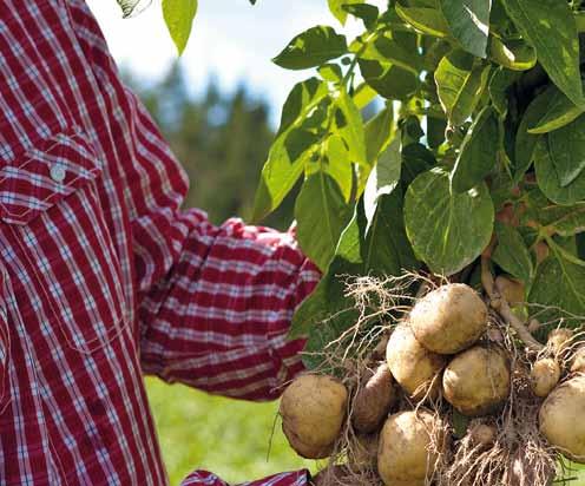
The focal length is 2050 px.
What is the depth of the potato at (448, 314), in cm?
137.7
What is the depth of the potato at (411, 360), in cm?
138.9
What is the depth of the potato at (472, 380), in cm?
136.9
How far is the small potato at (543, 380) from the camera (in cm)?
137.0
